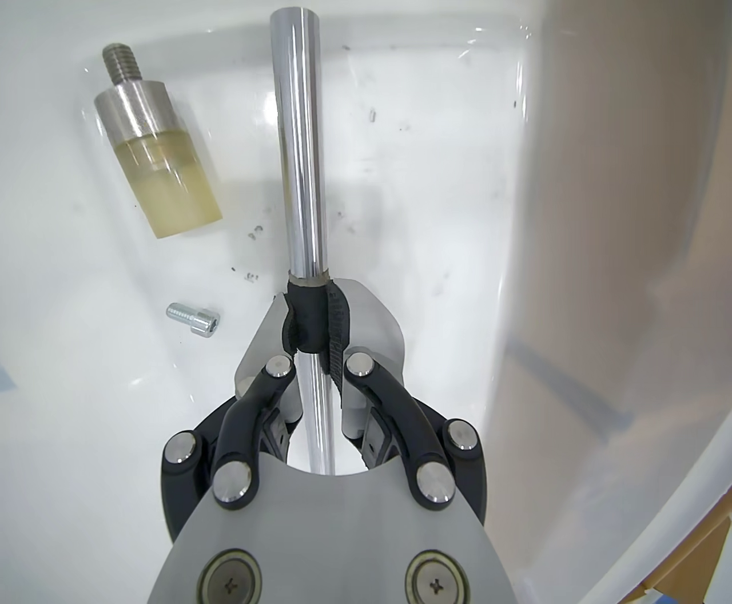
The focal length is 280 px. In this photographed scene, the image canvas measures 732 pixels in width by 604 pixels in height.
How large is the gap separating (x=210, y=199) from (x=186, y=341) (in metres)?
0.070

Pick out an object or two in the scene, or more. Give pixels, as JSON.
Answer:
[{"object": "clear bin", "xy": [434, 171]}]

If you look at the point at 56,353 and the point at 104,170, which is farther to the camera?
the point at 56,353

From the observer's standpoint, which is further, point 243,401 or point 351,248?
point 351,248

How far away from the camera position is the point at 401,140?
108 mm

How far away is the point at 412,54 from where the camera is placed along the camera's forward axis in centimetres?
9.5

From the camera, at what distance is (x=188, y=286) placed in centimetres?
12.4

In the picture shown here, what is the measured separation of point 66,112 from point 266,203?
2.93 inches

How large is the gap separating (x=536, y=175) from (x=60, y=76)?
0.623 ft

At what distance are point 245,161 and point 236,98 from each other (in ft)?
0.070

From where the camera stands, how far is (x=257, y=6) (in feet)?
0.279

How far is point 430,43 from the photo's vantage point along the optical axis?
9.4 cm

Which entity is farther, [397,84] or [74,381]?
[74,381]

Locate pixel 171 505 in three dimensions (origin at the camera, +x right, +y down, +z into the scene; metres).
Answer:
(-0.040, 0.046, 0.062)

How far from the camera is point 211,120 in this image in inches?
3.87

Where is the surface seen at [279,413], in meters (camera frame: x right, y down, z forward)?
(-0.018, 0.031, 0.076)

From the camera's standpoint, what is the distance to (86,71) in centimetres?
8.6

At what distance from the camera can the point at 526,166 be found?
0.118 metres
